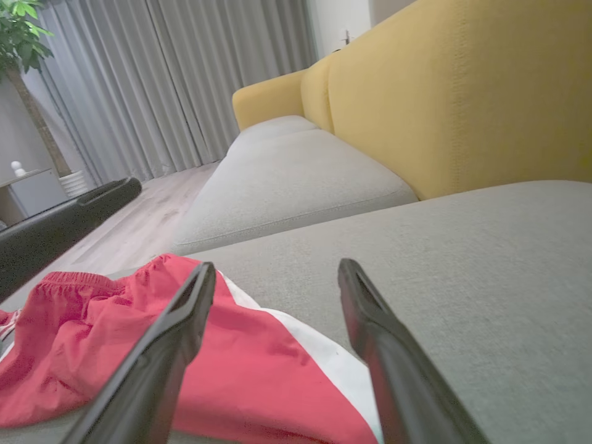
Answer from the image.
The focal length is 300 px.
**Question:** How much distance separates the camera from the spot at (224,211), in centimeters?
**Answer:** About 68 centimeters

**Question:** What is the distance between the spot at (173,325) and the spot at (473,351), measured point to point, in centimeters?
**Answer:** About 21 centimeters

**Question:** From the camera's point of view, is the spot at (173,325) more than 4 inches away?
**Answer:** No

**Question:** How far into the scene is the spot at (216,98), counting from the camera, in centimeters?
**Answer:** About 349 centimeters

